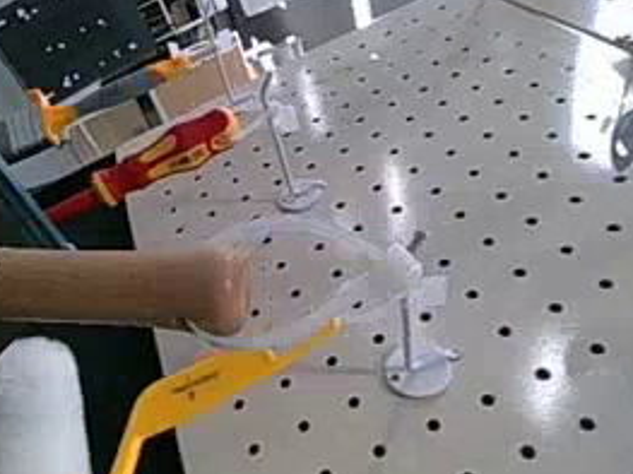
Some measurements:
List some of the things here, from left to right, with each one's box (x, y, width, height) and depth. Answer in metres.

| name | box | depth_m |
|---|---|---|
| orange handled tool | [48, 108, 190, 116] | 0.327 |
| white pegboard hook | [260, 70, 67, 142] | 0.391 |
| white pegboard hook | [380, 231, 80, 166] | 0.267 |

